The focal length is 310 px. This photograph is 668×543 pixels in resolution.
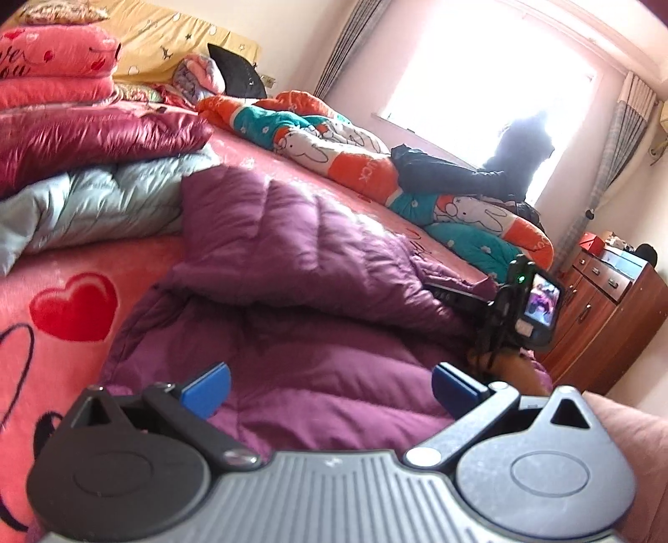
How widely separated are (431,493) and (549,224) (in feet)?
7.698

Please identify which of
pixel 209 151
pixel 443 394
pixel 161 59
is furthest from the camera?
pixel 161 59

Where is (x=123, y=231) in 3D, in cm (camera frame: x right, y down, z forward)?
(-21.2, -6.3, 26.0)

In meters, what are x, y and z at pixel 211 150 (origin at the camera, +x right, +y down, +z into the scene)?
(-0.192, -0.222, 0.425)

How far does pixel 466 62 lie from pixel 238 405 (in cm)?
257.9

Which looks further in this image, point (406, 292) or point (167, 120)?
point (167, 120)

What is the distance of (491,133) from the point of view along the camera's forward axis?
1.836m

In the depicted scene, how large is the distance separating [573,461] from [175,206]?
1.202 ft

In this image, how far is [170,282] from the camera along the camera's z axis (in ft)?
0.660

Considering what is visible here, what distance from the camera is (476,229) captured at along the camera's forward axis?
814 millimetres

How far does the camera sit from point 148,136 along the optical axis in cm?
28.3

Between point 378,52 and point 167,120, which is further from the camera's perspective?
point 378,52

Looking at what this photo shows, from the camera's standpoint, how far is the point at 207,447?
62mm

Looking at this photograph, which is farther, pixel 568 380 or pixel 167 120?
pixel 568 380

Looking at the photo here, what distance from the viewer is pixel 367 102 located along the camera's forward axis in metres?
2.095

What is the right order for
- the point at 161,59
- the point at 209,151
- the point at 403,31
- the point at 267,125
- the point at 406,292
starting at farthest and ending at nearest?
the point at 403,31, the point at 161,59, the point at 267,125, the point at 209,151, the point at 406,292

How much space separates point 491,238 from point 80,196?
894mm

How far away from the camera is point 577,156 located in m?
1.534

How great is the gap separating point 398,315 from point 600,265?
5.421ft

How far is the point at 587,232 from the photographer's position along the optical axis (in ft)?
4.883

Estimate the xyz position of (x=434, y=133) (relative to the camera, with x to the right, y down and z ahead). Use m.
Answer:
(0.747, -1.191, 2.027)

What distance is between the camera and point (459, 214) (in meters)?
0.840

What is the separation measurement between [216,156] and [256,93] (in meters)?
1.366
